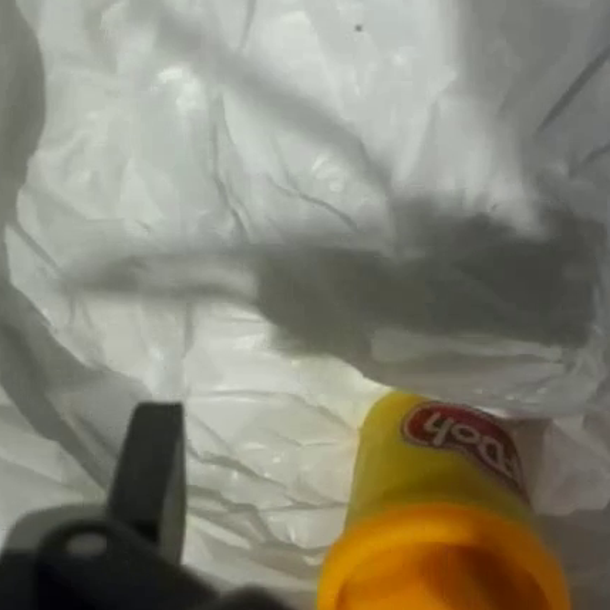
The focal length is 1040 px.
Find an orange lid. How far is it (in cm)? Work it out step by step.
Pixel: (440, 592)
Edge pixels: (317, 607), (561, 573)
Span in the image = √((561 - 317)² + (607 - 573)²) = 246 px
Real span ≈ 5.0 cm
Depth = focal length · real span / span in the image = 1040 · 5.0 / 246 = 21.1 cm
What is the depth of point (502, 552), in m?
0.209
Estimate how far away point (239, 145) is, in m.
0.219
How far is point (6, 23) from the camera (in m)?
0.206
